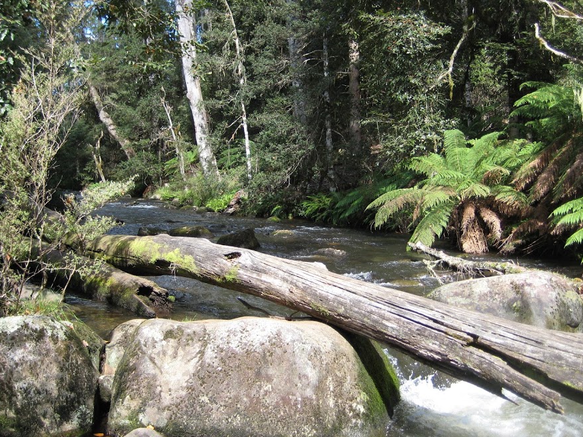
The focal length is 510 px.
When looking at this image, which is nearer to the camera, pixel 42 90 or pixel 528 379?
pixel 528 379

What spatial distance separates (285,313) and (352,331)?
2.08 m

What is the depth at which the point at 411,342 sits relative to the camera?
359cm

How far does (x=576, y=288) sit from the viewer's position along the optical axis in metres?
5.62

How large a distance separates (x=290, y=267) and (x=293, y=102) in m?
13.0

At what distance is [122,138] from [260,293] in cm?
2817

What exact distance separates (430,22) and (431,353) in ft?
30.4

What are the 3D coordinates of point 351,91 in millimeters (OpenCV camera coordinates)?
(1811, -3831, 15199)

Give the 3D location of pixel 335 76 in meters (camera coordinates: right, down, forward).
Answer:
(1.36, -4.41, 15.62)

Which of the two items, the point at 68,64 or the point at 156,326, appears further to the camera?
the point at 68,64

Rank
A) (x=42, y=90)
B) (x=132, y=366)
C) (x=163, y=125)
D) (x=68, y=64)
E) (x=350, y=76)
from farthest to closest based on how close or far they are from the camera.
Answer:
(x=163, y=125) > (x=350, y=76) > (x=68, y=64) > (x=42, y=90) > (x=132, y=366)

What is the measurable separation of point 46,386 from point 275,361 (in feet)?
5.24

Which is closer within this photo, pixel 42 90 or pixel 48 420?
pixel 48 420

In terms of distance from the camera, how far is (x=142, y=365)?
373 cm

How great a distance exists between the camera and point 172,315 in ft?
18.9

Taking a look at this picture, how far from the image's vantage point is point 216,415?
3511mm

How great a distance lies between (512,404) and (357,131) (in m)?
12.1

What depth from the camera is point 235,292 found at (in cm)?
684

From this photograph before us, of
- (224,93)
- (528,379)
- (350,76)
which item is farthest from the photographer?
(224,93)

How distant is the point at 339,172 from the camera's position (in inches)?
637

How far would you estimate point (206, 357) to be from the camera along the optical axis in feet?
12.2

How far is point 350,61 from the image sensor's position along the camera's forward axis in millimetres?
14880

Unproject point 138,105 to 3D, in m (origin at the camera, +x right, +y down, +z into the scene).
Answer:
(-8.49, -6.29, 28.43)
